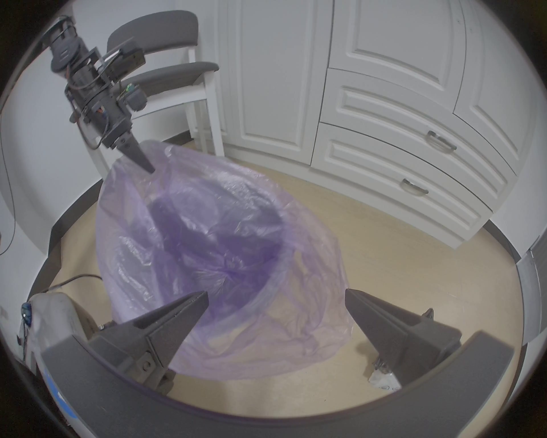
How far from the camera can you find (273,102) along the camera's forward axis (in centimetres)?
46.5

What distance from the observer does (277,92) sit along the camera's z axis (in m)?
0.430

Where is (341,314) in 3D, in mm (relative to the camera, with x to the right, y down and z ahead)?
(161, 224, 295)

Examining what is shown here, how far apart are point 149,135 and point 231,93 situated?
2.206ft

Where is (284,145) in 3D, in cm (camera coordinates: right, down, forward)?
(4.7, -30.4, 57.3)

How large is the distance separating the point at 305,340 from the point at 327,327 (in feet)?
0.192

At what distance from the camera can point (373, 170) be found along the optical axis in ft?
1.472

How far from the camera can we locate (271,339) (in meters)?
0.260

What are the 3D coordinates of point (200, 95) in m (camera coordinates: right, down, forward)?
(-0.179, -0.304, 0.273)

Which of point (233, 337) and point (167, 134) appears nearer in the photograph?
point (233, 337)

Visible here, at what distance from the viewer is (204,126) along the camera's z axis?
2.279 ft

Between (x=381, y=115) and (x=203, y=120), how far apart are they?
2.663 ft

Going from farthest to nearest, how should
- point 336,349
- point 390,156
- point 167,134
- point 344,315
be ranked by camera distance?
point 167,134
point 390,156
point 344,315
point 336,349

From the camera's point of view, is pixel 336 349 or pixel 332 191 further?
pixel 332 191

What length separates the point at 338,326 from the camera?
0.278 m

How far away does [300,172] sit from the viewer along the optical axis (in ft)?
2.056

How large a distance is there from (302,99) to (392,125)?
30.2cm

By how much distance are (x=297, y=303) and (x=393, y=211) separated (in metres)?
0.526

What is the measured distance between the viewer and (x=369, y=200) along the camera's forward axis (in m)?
0.537

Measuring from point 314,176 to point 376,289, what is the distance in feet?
1.565

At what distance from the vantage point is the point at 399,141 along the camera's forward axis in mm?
338

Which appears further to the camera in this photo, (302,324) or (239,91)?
(239,91)

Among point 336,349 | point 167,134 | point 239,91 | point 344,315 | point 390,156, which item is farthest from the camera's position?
point 167,134
